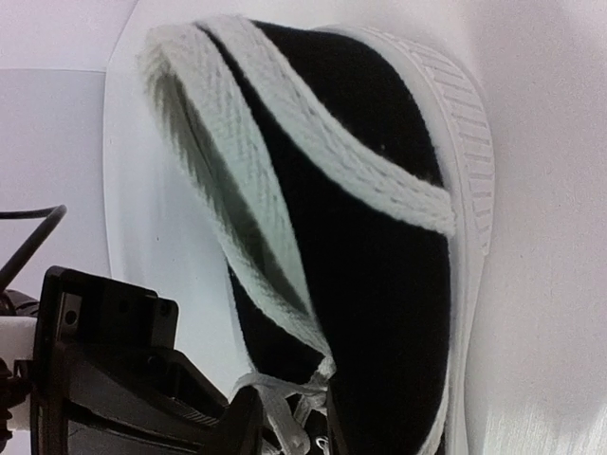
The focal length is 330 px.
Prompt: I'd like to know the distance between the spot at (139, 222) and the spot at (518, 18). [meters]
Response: 0.396 m.

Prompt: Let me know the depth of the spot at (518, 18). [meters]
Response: 0.071 m.

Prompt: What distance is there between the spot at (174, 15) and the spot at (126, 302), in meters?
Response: 0.280 m.

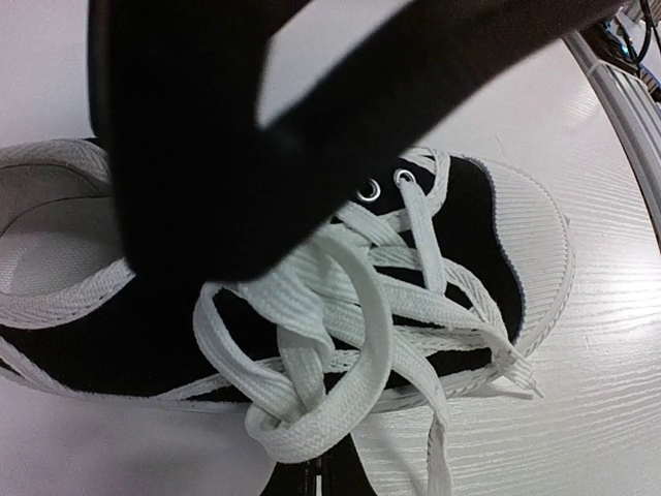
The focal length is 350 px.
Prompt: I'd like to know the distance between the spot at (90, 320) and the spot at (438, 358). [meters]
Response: 0.093 m.

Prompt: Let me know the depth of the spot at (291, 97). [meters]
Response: 0.187 m.

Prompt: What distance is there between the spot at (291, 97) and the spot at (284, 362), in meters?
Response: 0.155 m.

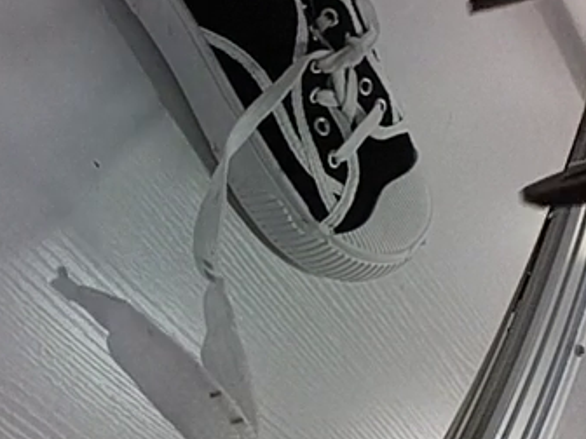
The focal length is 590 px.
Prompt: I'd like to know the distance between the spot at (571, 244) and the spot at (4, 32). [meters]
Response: 0.481 m.

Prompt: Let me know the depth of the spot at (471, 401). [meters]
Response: 0.410 m.

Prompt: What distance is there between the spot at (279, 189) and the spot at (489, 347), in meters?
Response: 0.247 m.

